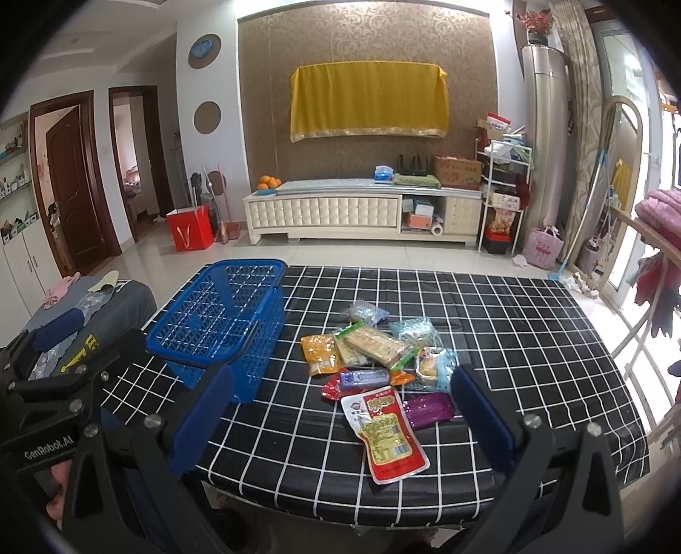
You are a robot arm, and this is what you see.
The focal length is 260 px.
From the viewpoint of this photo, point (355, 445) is 0.31 m away.
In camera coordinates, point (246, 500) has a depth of 0.25 m.
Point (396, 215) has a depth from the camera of 1.72 m.
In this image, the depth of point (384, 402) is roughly 0.35 m.
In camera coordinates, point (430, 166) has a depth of 1.77 m.
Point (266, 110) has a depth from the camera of 1.68 m.
